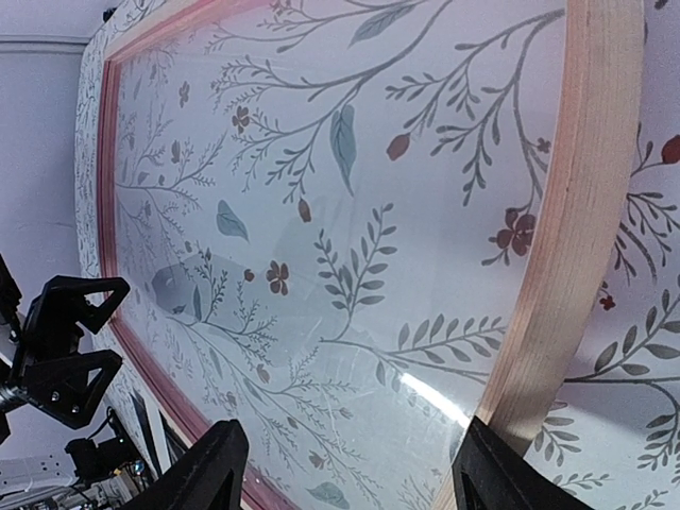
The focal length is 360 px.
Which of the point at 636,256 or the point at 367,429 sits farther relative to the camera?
the point at 367,429

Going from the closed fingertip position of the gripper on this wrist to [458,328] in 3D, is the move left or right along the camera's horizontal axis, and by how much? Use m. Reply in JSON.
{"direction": "right", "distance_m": 0.036}

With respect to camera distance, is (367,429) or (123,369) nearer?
(367,429)

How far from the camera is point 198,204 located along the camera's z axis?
8.14 inches

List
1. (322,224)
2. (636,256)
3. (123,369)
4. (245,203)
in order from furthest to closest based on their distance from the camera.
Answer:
(123,369) > (245,203) > (322,224) > (636,256)

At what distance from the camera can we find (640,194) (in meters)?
0.07

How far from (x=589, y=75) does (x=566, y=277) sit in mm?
52

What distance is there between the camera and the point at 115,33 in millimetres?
319

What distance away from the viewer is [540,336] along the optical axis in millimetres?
84

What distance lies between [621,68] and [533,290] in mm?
63

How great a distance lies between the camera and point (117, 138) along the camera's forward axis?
1.037ft

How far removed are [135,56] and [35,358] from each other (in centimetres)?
28.0

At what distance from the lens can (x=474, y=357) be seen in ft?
0.36

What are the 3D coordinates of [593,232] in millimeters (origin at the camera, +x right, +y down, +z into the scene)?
(62, -5, 75)

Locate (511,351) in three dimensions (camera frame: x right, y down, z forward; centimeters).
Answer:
(4.7, 2.7, 9.1)

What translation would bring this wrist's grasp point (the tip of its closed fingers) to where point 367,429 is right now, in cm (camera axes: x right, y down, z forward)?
(1.0, 2.4, 5.1)

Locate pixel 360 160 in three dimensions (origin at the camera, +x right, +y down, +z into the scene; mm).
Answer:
(7, -33, 126)

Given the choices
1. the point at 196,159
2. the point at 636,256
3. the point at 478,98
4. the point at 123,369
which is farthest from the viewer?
the point at 123,369

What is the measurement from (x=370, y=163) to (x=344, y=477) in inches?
5.87

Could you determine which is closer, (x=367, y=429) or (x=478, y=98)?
(x=478, y=98)

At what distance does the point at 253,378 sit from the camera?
0.20 meters

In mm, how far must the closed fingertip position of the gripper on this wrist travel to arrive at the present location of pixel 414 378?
41

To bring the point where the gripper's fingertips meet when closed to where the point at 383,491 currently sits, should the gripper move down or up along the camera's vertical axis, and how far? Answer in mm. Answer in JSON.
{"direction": "down", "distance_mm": 59}

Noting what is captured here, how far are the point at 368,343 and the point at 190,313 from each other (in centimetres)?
15.5

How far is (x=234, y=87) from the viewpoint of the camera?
16.9cm

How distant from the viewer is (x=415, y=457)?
129mm

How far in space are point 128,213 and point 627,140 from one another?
36.6 centimetres
